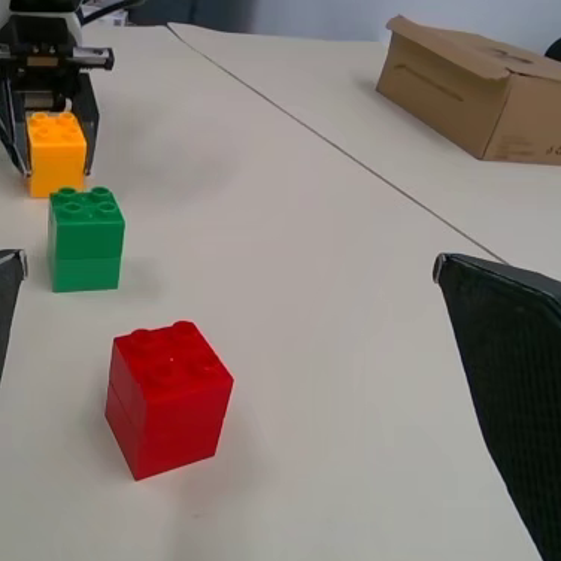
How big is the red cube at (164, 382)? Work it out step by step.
Real size ≈ 4.8 cm
Endpoints: (146, 329), (191, 462)
Size in pixels = √((191 - 146)² + (462 - 329)²) = 140 px
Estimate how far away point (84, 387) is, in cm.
22.6
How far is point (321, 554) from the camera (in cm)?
17.9
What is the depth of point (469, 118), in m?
0.57
